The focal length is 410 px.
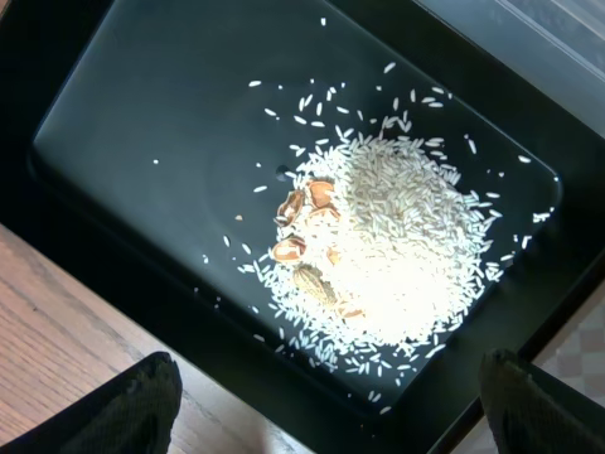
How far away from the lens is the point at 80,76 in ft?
0.74

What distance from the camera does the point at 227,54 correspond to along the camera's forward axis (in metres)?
0.21

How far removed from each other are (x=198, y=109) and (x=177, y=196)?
4.8 cm

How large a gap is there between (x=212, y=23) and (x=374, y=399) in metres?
0.22

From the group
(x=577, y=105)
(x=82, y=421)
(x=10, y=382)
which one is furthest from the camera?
(x=10, y=382)

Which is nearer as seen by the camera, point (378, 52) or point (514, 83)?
point (514, 83)

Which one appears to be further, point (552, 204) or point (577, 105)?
point (552, 204)

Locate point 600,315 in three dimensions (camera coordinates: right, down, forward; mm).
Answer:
(155, 46, 203)

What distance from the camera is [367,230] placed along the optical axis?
21.0cm

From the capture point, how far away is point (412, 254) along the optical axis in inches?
8.21

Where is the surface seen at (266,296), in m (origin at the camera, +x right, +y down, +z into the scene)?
(-0.019, 0.038, 0.225)

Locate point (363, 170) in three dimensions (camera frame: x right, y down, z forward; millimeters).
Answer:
(31, -29, 208)

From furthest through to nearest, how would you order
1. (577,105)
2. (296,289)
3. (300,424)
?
1. (296,289)
2. (300,424)
3. (577,105)

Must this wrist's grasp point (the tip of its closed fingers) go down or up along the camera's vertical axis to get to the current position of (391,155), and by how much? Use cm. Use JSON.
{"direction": "up", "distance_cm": 7.0}

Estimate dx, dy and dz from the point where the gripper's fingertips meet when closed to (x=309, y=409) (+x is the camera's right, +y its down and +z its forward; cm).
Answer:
(-0.1, 6.0, 11.6)

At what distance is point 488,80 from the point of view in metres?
0.17

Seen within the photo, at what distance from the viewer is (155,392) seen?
0.294 ft

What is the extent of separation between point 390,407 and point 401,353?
0.03 m

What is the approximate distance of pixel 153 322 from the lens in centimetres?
19.8

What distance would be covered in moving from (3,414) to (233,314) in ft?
0.54

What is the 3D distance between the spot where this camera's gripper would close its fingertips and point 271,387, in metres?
0.12

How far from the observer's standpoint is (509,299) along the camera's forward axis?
199 millimetres

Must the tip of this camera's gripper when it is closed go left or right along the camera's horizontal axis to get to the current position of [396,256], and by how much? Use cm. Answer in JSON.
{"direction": "right", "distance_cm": 4.4}

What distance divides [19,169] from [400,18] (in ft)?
0.70

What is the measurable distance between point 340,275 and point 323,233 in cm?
2.4

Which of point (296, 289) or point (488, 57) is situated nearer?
point (488, 57)

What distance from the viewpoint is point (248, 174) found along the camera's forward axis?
0.716ft
